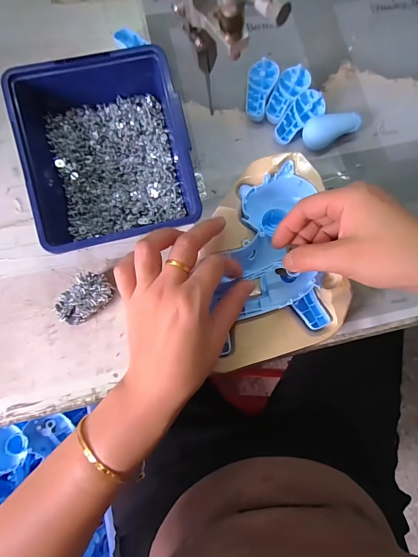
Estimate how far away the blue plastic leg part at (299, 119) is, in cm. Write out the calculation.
Opposite edges: (274, 135), (323, 95)
Real size ~ 7.0 cm
Apparent size = sqrt((323 - 274)**2 + (135 - 95)**2) = 63 px
Focal length ~ 320 px
Depth = focal length * real size / apparent size = 320 * 7.0 / 63 = 35.6 cm
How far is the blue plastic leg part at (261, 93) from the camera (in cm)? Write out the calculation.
Opposite edges: (270, 59), (250, 119)
Real size ~ 7.2 cm
Apparent size = sqrt((270 - 250)**2 + (119 - 59)**2) = 63 px
Depth = focal length * real size / apparent size = 320 * 7.2 / 63 = 36.6 cm
